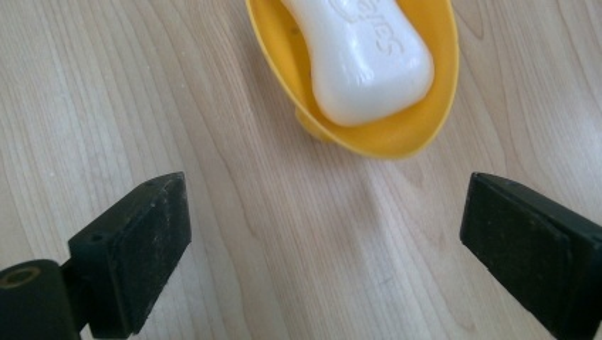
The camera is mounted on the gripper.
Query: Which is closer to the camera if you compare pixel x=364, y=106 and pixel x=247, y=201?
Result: Pixel x=364, y=106
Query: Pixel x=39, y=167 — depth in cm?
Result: 16.9 cm
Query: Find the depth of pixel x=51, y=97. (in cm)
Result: 17.1 cm
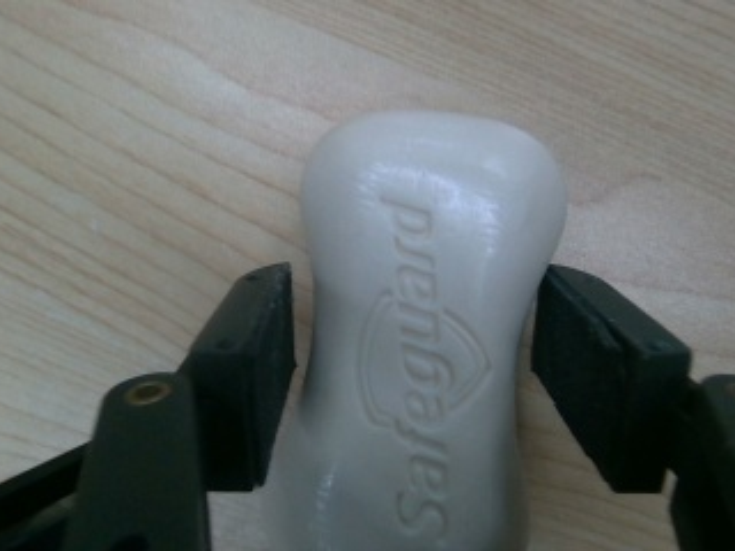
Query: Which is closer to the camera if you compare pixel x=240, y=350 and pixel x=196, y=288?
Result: Pixel x=240, y=350
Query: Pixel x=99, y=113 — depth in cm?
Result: 12.2 cm
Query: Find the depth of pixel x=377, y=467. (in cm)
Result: 7.8 cm
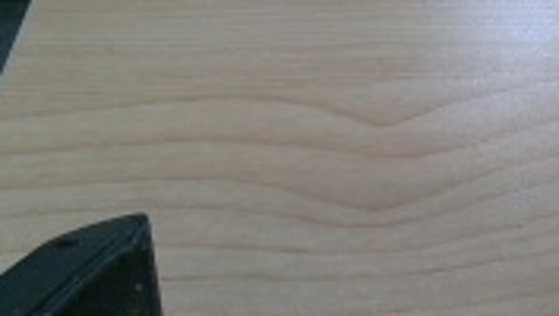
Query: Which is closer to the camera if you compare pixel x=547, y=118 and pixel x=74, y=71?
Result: Pixel x=547, y=118
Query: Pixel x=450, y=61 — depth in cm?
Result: 18.5 cm
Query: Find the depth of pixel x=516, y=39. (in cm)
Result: 18.8 cm
